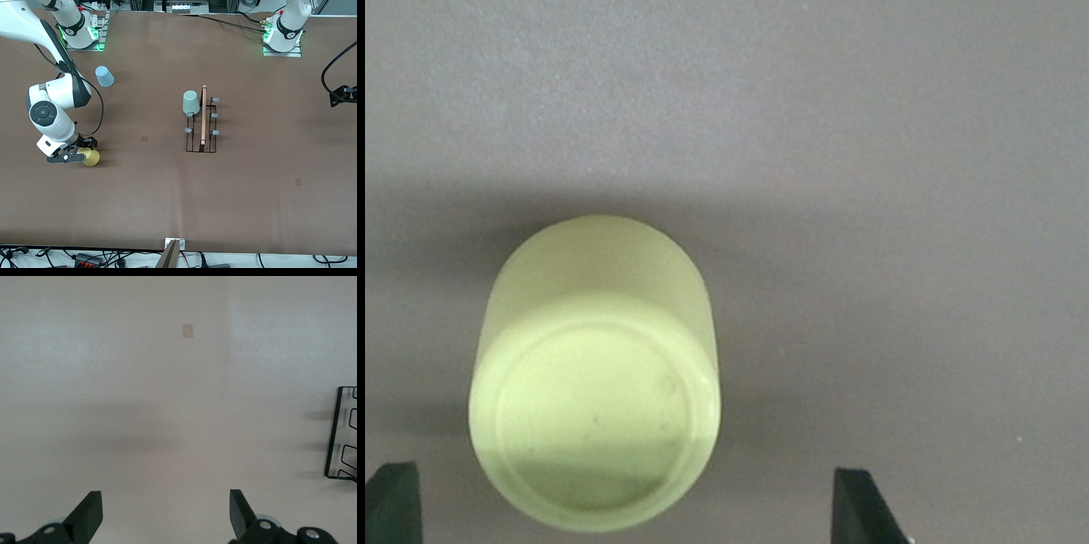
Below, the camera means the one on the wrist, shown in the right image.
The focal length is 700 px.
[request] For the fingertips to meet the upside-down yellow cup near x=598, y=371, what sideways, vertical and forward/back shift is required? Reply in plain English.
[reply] Approximately 7 mm to the left, 29 mm up and 6 mm back.
